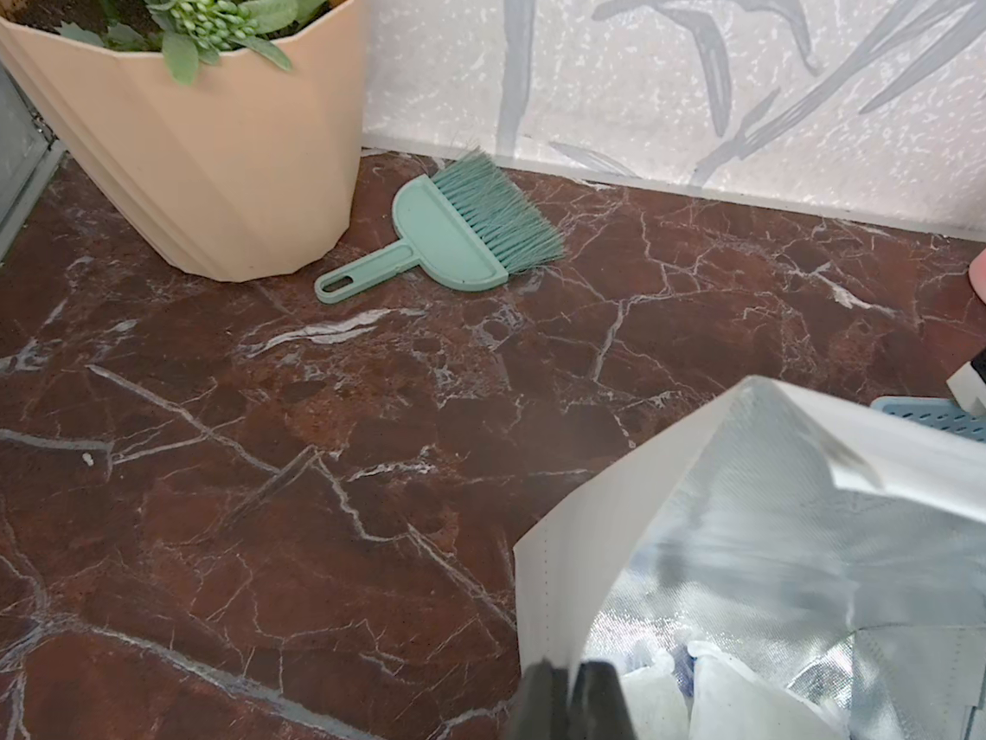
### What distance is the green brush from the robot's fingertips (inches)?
17.0 in

